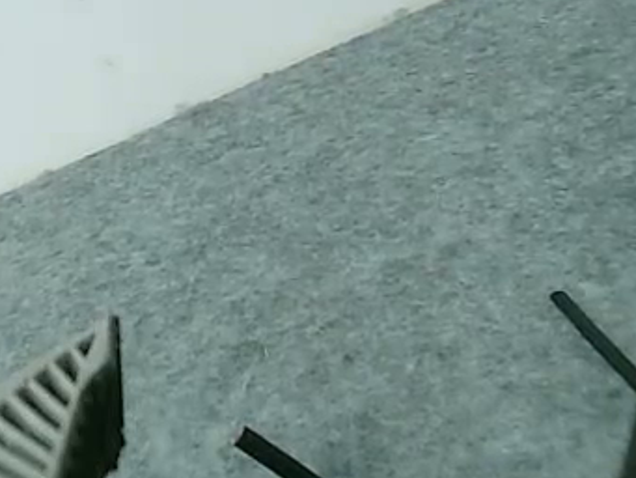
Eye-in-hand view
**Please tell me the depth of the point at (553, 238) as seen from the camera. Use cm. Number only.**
30.3

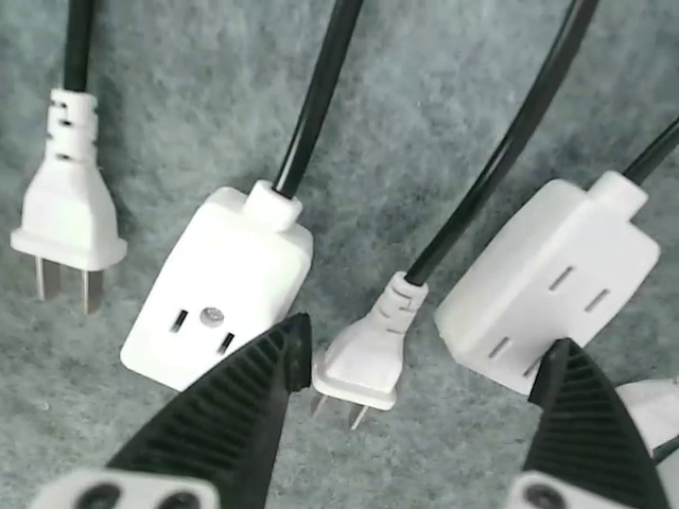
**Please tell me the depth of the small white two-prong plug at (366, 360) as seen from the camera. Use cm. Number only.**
12.4

